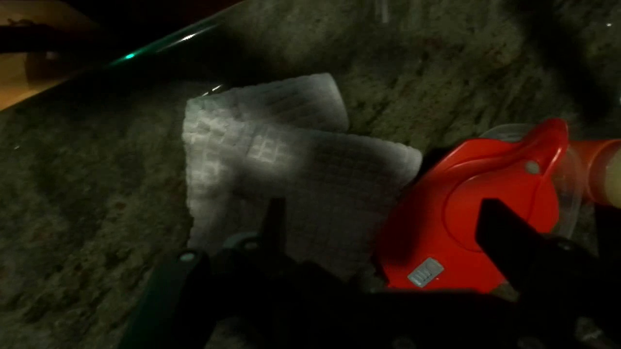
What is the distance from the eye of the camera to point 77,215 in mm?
359

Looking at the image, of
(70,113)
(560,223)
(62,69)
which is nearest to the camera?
(70,113)

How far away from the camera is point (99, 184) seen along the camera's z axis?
1.175 feet

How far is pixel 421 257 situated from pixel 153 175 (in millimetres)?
287

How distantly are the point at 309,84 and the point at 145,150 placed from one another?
0.589 feet

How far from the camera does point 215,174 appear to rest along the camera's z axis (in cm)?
34.6

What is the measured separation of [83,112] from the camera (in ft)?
1.123

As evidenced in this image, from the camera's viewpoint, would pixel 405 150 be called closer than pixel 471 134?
Yes

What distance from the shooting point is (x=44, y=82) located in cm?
113.5

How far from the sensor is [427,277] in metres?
0.361

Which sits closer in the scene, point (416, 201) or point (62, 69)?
point (416, 201)

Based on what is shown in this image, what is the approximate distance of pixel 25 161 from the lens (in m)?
0.339

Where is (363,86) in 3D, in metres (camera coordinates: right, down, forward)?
(0.056, -0.100, 0.397)

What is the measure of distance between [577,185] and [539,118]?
0.106 meters

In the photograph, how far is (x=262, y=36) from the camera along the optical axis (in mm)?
363

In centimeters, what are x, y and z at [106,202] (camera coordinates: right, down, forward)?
(-21.1, 2.7, 36.3)

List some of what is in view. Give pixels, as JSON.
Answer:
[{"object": "pale-topped jar", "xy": [612, 176]}]

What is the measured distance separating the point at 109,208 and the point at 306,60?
25.6cm
